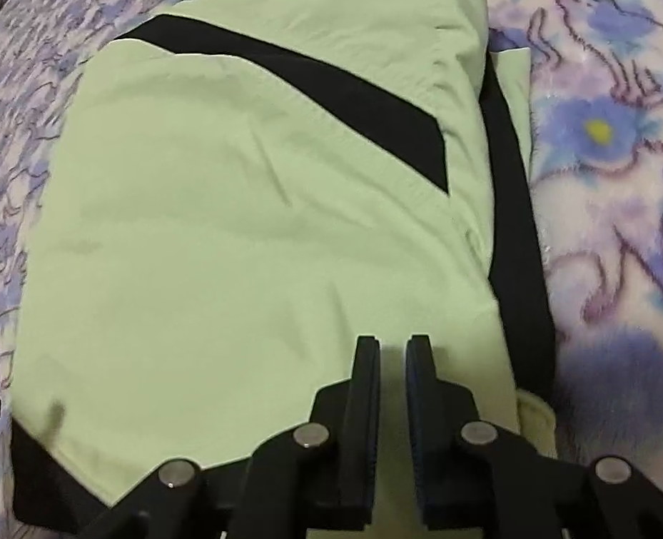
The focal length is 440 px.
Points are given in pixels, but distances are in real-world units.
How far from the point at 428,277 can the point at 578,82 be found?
0.127 metres

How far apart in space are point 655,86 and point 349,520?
8.72 inches

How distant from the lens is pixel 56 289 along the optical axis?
201 mm

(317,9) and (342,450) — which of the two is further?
(317,9)

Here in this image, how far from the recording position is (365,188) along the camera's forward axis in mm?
174

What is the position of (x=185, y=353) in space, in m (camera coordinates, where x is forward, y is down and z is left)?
(0.164, 0.033, 0.058)

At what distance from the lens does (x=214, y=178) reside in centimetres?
19.4

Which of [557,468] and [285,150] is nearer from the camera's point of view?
[557,468]

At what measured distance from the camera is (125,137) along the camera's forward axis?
0.713 feet

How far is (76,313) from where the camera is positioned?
0.189 meters

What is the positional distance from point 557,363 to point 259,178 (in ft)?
0.467

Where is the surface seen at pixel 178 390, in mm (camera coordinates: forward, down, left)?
(158, 47, 60)

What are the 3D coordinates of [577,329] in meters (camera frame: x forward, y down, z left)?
(0.137, 0.023, -0.086)

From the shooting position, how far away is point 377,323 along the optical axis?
14.8cm

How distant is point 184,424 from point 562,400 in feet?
0.447

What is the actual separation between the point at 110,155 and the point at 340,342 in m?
0.168

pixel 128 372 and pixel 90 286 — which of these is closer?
pixel 128 372

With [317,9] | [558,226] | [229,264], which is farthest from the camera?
[317,9]

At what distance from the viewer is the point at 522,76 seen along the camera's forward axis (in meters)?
0.185

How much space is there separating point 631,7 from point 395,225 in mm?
199

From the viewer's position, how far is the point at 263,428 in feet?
0.464

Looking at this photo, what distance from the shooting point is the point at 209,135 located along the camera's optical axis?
20.3 centimetres

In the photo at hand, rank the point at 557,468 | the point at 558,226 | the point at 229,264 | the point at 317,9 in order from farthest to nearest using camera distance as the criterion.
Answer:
the point at 317,9
the point at 229,264
the point at 558,226
the point at 557,468
